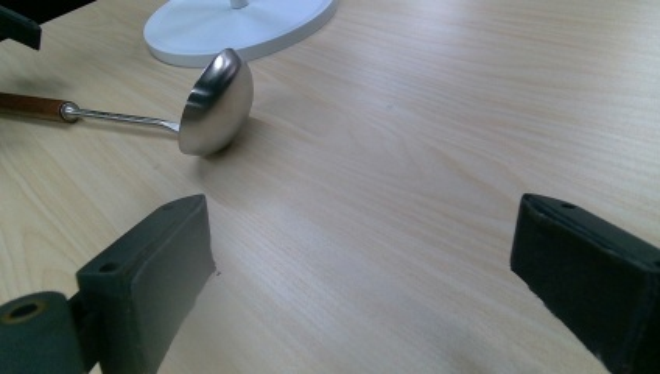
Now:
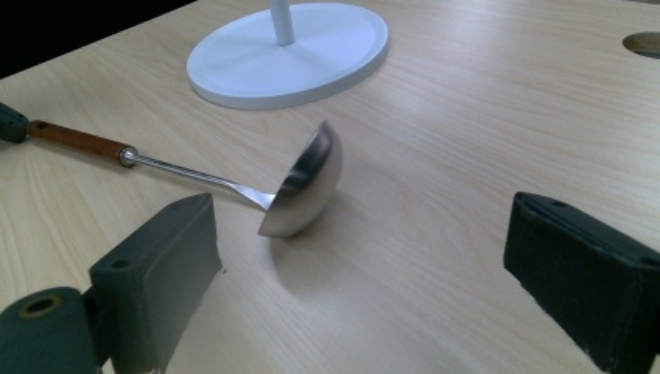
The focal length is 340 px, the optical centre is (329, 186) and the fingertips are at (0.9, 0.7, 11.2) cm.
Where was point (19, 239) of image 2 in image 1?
out of view
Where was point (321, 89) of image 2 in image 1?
[272, 42]
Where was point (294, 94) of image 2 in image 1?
[247, 48]
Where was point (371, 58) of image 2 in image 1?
[319, 12]
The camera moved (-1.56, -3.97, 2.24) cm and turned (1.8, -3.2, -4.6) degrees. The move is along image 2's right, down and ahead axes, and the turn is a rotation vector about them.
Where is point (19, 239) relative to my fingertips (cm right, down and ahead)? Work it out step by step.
Same point in image 1: out of view, so can't triangulate
Depth ≈ 22.1 cm
Right of the camera ≈ -20.4 cm
Down from the camera ≈ 3.5 cm
From the fingertips = (right, down, depth) - fingertips = (-20.4, 3.5, 22.1) - (0.9, 0.7, 11.2) = (-21.3, 2.8, 10.9) cm
If I closed now, would that point be between the fingertips? no
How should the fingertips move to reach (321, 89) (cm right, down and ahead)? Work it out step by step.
Same point in image 1: (272, 42)
Lens distortion: small
Without the rotation = (272, 42) rotated by (-1.8, 3.2, 4.6) degrees = (303, 52)
Shift in y = 52 - 89 = -37 px
Pixels from centre = 52 - 186 = -134 px
Depth = (focal length * move down - pixels from centre * move ahead) / shift = (340 * (-3.97) - (-134) * 2.24) / (-37) = (-1349.8 - (-300.16)) / (-37) = -1049.64 / (-37) = 28.4 cm
Right of the camera = (x - centre x) * depth / focal length = (321 - 329) * 28.4 / 340 = -0.7 cm
Down from the camera = (y - centre y) * depth / focal length = (89 - 186) * 28.4 / 340 = -8.1 cm
From the fingertips = (right, down, depth) - fingertips = (-0.7, -8.1, 28.4) - (0.9, 0.7, 11.2) = (-1.6, -8.8, 17.2) cm
If I closed now, would that point be between the fingertips? no
